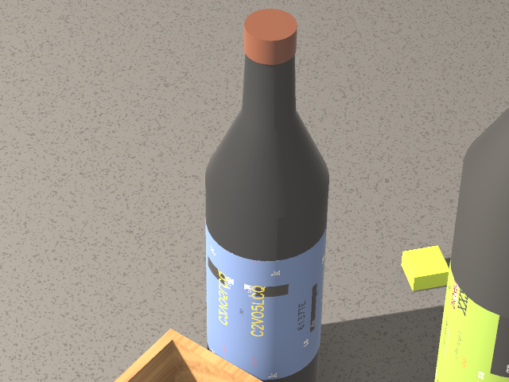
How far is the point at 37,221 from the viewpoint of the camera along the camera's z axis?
1247mm

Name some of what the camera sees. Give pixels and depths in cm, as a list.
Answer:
- block (425, 267): 119.3 cm

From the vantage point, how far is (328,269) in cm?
121.3

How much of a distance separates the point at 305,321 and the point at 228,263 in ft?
0.240

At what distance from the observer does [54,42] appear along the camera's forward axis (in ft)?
4.620

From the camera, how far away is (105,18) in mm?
1434

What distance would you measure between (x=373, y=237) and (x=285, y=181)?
274 mm

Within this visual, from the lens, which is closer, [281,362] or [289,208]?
[289,208]

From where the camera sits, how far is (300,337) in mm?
1066

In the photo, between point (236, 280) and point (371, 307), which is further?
point (371, 307)

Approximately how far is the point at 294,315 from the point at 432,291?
18.3 cm

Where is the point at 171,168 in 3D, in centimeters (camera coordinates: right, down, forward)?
(-6.5, -1.8, 129.3)

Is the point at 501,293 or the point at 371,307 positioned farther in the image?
the point at 371,307

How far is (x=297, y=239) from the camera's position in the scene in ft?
3.284

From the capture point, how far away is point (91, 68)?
138.3 cm

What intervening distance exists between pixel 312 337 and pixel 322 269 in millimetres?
55

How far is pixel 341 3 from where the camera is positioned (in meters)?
1.454

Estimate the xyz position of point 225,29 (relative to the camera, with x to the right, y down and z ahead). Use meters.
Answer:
(-0.025, -0.140, 1.425)
